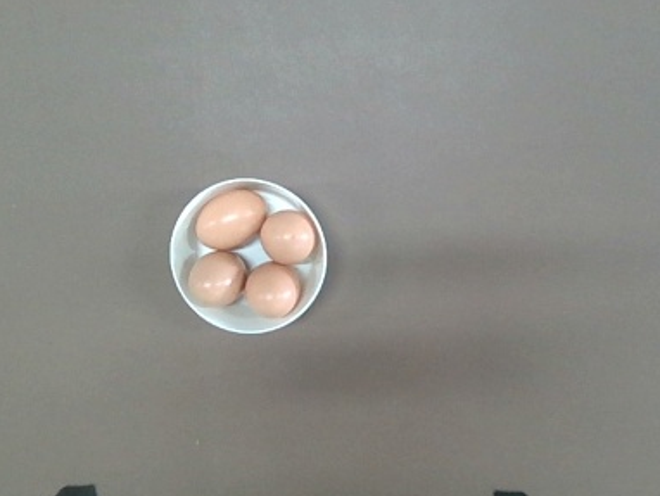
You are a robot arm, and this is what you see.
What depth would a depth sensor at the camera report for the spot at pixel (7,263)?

Its depth is about 56.5 centimeters.

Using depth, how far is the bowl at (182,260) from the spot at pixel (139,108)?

It comes to 12.8 centimeters.

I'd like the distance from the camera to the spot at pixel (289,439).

It's 57.7 centimeters away.

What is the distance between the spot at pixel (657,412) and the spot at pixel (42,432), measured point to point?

Best guess: 53.3 centimeters.

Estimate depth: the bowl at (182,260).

I'd say 52.4 centimeters.

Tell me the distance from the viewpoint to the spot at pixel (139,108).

Somewhere near 54.1 centimeters.

